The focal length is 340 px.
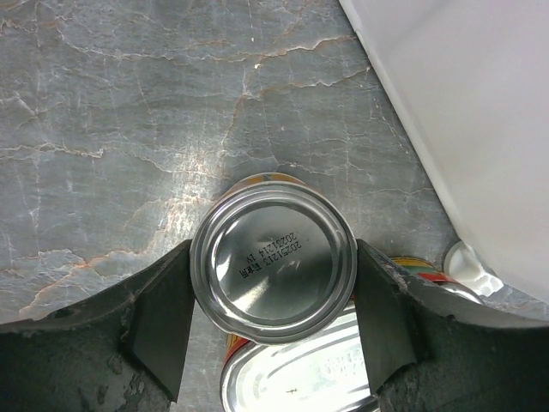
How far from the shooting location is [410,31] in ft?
0.448

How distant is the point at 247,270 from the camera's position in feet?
0.415

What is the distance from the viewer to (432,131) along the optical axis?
0.162 meters

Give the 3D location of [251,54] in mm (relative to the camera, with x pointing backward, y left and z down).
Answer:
(-186, 16, -84)

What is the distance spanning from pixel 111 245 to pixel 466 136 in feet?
0.630

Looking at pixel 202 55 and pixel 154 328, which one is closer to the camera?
pixel 154 328

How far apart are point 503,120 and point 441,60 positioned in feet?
0.109

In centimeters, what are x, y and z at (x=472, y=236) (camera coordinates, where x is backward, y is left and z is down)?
(-18.3, -10.6, 1.7)

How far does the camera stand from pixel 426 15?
122mm

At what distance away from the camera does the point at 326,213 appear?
0.128 meters

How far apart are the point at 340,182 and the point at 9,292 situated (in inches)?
8.08

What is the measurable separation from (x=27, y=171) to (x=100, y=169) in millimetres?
40

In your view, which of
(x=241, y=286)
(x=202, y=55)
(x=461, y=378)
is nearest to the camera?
(x=461, y=378)

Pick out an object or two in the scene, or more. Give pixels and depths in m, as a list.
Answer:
- flat oval tin [300,369]: 0.167 m
- small round orange-red can [273,257]: 0.127 m

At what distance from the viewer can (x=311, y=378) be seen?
0.169m

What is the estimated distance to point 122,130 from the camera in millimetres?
186

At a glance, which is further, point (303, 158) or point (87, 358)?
point (303, 158)

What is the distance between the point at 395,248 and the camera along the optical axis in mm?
206
